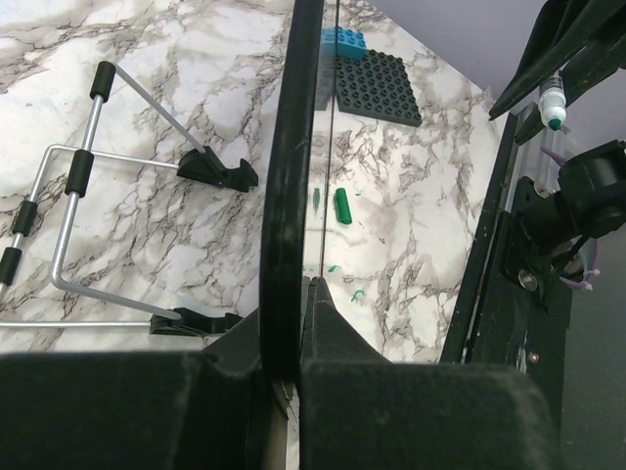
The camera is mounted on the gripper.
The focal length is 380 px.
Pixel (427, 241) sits 45.4 cm from the camera.
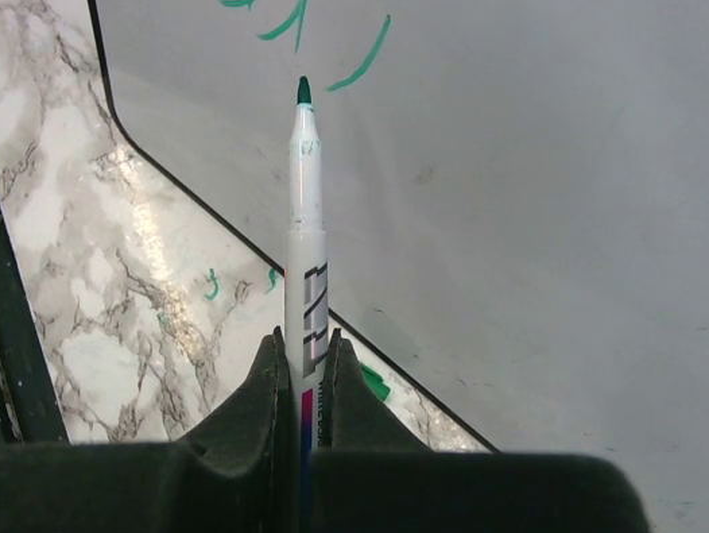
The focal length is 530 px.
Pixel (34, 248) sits 31.3 cm from the camera.
